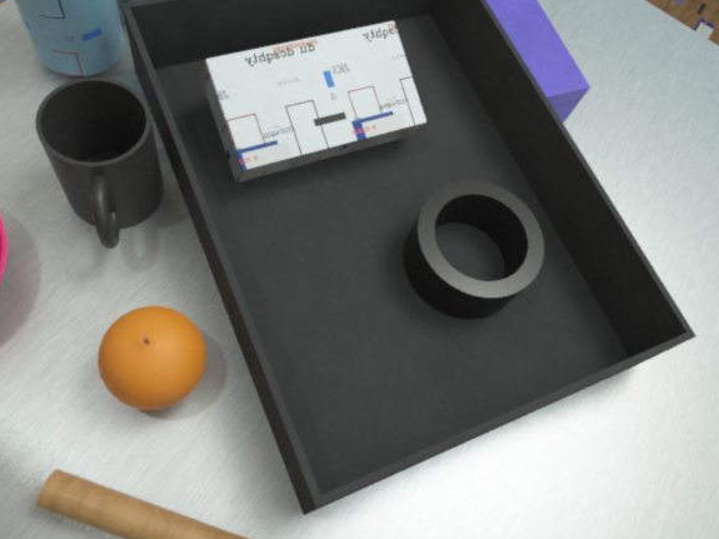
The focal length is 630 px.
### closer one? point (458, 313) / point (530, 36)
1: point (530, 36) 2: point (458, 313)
2

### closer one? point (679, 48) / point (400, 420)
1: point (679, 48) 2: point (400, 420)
2

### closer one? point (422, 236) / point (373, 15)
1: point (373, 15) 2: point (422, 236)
2

